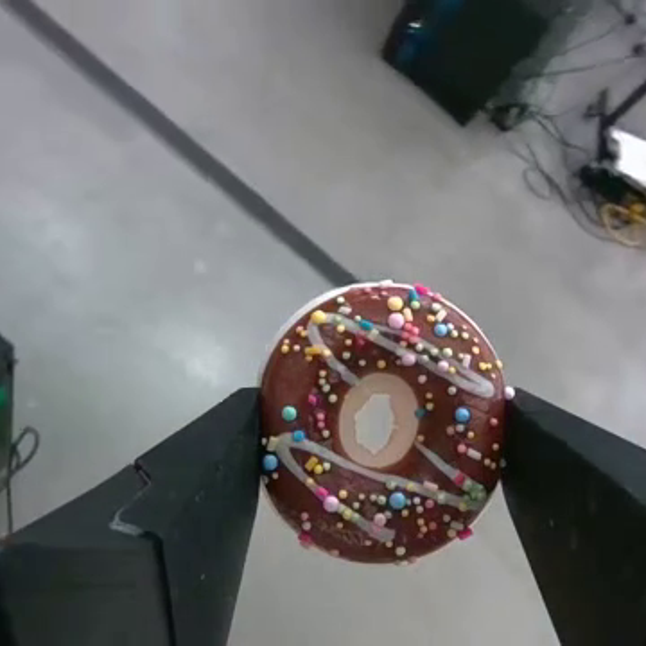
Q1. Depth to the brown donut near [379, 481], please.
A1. About 96 mm.

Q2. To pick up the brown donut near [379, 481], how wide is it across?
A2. About 41 mm.

